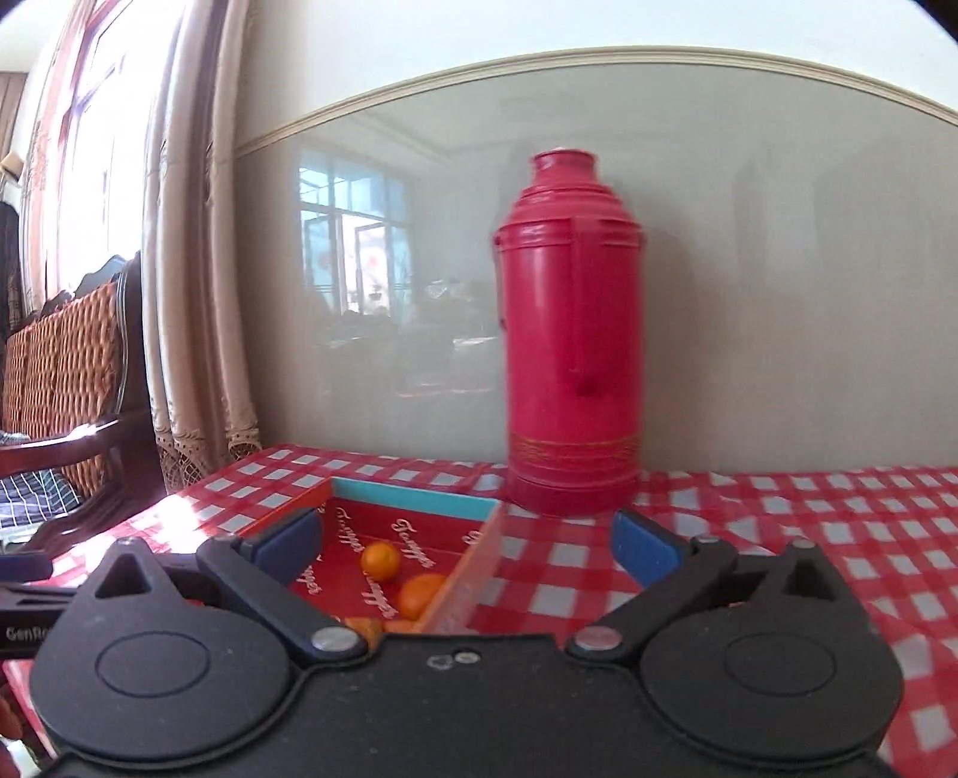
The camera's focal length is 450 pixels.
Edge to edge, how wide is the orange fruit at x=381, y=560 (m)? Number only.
0.033
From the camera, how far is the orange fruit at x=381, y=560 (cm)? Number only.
33.0
